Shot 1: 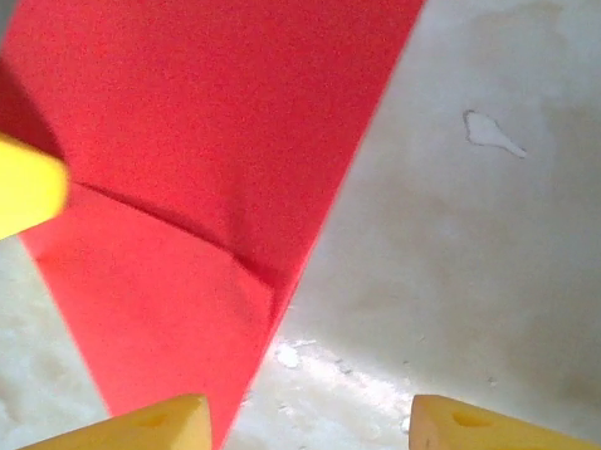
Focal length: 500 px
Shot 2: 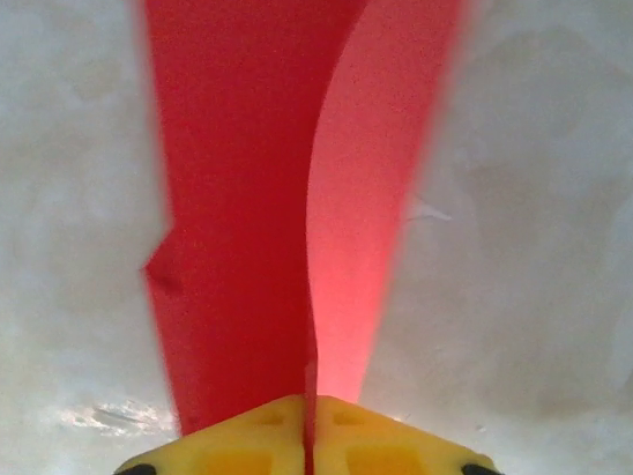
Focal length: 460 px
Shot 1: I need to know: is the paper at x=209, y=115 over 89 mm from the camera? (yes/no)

Yes

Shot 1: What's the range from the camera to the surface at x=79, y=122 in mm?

It's roughly 140 mm from the lens.

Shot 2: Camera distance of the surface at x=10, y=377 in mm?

The surface at x=10, y=377 sits about 111 mm away.

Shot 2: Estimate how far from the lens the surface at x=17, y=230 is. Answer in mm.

The surface at x=17, y=230 sits about 108 mm away.

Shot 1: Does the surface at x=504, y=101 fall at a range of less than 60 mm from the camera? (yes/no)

No

